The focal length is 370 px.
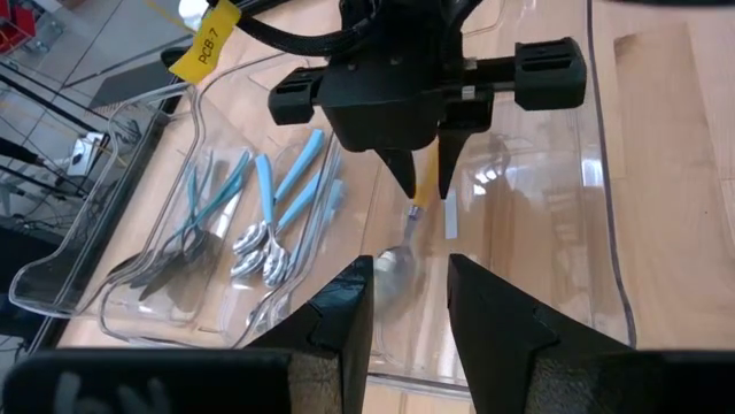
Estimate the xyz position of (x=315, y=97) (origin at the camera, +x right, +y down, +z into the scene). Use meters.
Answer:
(-0.035, -0.072, 0.236)

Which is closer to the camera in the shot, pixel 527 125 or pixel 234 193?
pixel 527 125

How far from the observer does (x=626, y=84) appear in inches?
11.18

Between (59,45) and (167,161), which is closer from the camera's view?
(167,161)

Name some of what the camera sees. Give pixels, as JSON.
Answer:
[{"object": "clear plastic bin", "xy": [597, 219]}]

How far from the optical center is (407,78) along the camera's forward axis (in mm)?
157

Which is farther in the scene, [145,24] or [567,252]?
[145,24]

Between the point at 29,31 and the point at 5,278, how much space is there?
4.020 metres

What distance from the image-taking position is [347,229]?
0.348 meters

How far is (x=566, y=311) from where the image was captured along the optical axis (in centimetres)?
23.5

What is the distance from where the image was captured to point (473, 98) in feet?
0.661

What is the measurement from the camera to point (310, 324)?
6.5 cm

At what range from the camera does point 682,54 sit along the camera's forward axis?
0.897 feet

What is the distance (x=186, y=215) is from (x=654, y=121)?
1.621ft

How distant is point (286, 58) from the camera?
0.545 m

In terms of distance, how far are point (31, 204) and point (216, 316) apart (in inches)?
138.12

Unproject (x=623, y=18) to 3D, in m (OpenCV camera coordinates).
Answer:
(0.213, -0.161, 0.310)

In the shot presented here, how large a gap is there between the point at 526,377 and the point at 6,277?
2.853 meters
